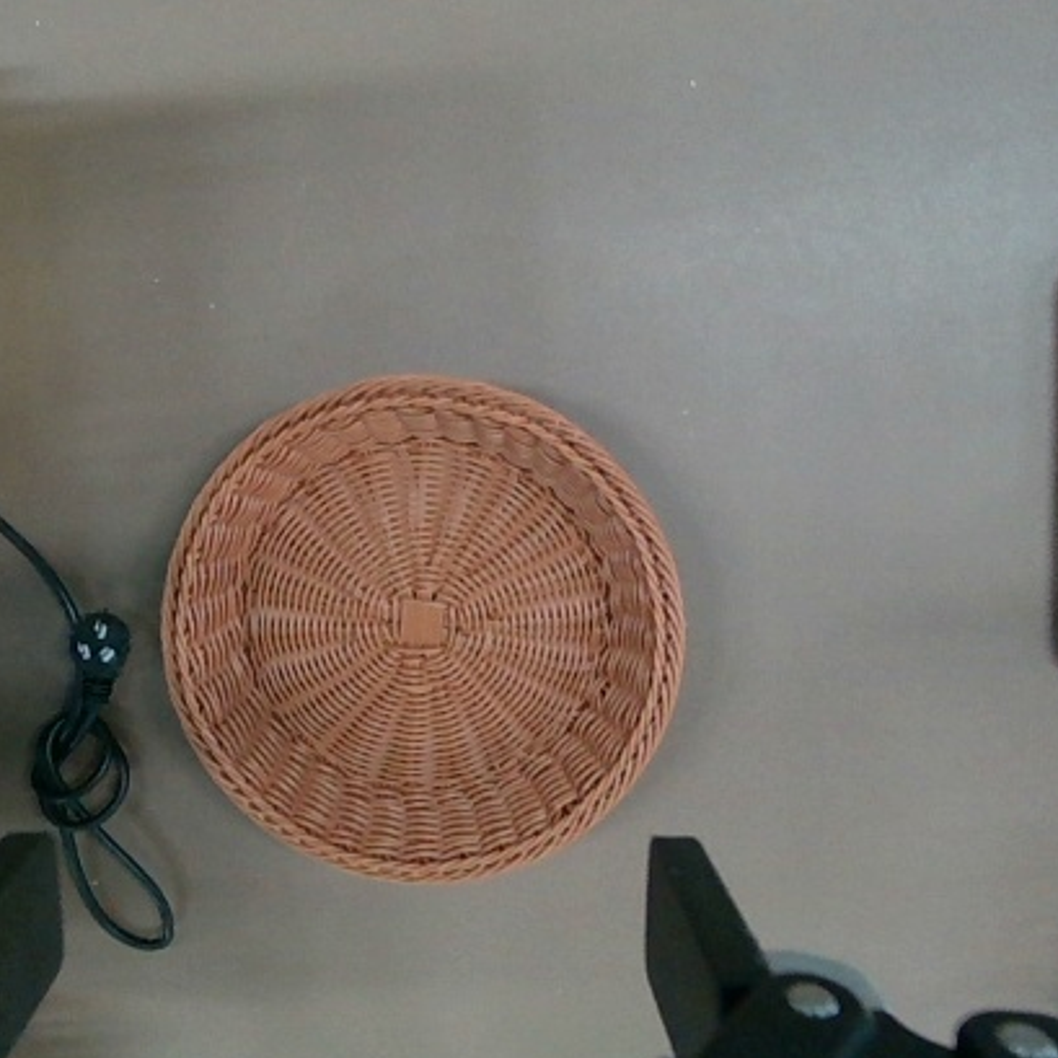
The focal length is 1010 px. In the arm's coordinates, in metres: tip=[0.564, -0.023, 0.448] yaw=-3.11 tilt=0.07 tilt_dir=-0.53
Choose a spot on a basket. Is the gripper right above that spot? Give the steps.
Basket: pixel (425, 624)
Where the gripper would land: (454, 522)
Offset right in the picture: about -0.018 m
Offset up in the picture: about -0.061 m
Picture right, in the arm's axes = (cos(yaw), sin(yaw)) = (cos(-3.11), sin(-3.11)) = (-1.000, -0.032)
Picture up, in the arm's axes = (-sin(yaw), cos(yaw)) = (0.032, -1.000)
Move = offset right * picture right + offset up * picture up = -0.018 * (-1.000, -0.032) + (-0.061) * (0.032, -1.000) = (0.016, 0.062) m
New position = tip + move = (0.564, -0.023) + (0.016, 0.062) = (0.580, 0.039) m
Length of the move = sqrt(0.016^2 + 0.062^2) = 0.064 m
Lined up (within 0.02 m)? 0.064 >= 0.02, so no
